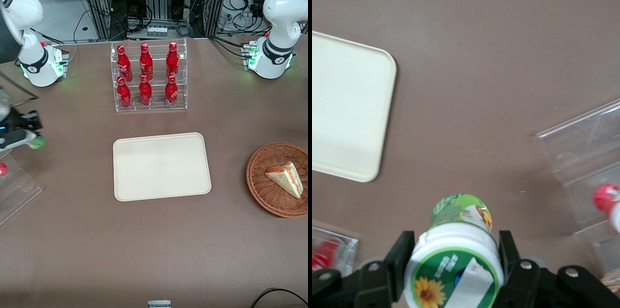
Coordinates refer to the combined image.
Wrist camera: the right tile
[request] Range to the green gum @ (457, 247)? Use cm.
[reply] 12.7 centimetres.
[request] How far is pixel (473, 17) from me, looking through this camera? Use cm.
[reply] 45.1 centimetres.
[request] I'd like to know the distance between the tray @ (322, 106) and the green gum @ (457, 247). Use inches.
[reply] 19.2 inches.
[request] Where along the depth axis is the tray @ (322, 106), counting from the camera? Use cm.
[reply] 49.8 centimetres.
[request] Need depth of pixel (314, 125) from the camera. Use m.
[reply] 0.508 metres.
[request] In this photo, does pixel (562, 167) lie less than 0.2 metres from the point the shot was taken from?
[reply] No.
